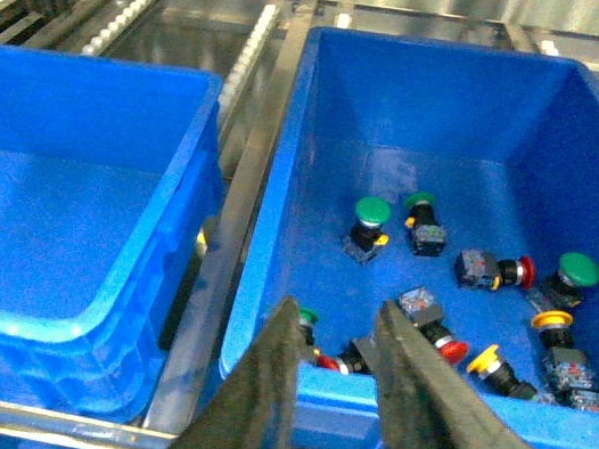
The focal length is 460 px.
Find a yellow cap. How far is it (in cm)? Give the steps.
Pixel: (490, 357)
Edge pixels: (471, 372), (497, 349)
Size in pixels = √((497 − 471)² + (372 − 349)²) = 35 px
Physical size ≈ 3.5 cm
Distance from the camera = focal length × physical size / size in pixels = 460 × 3.5 / 35 = 46.0 cm
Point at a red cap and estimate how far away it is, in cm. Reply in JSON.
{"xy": [457, 351], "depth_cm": 43.0}
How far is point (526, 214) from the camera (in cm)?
62.3
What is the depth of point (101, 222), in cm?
55.4
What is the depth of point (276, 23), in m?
0.949
